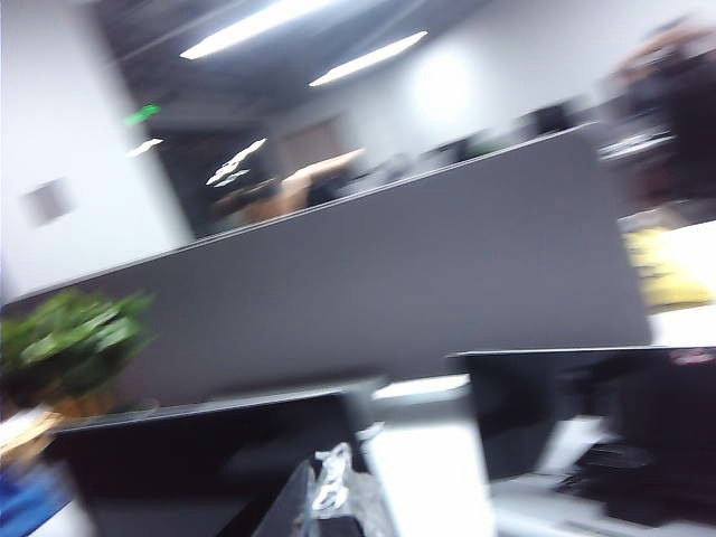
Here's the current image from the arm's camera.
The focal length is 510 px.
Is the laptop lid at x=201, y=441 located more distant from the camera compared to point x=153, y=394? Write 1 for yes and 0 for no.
0

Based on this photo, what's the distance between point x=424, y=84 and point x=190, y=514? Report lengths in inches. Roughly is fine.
They're about 188 in apart.

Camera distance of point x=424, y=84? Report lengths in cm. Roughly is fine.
Approximately 487 cm.

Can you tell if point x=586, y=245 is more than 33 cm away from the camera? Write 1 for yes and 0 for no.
1

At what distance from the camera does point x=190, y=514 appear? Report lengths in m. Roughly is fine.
Roughly 0.64 m from the viewpoint.

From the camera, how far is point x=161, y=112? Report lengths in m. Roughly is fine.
Roughly 4.35 m.

